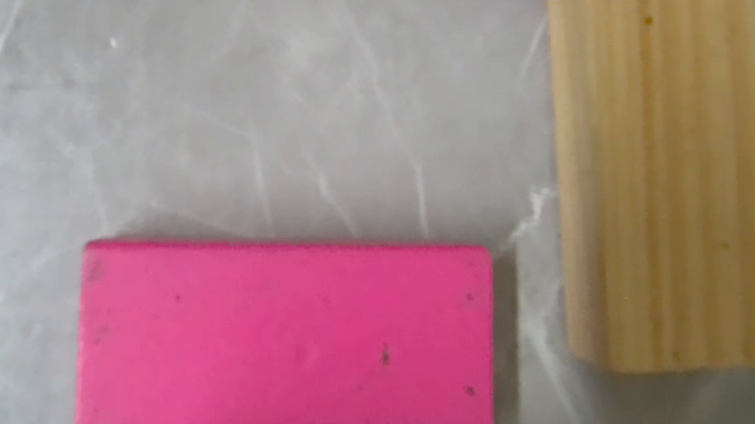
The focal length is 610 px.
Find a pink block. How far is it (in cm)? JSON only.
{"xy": [249, 349], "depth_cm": 8.6}
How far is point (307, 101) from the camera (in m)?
0.105
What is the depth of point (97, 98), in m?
0.103
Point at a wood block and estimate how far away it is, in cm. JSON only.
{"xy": [669, 234], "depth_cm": 9.4}
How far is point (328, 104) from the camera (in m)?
0.106
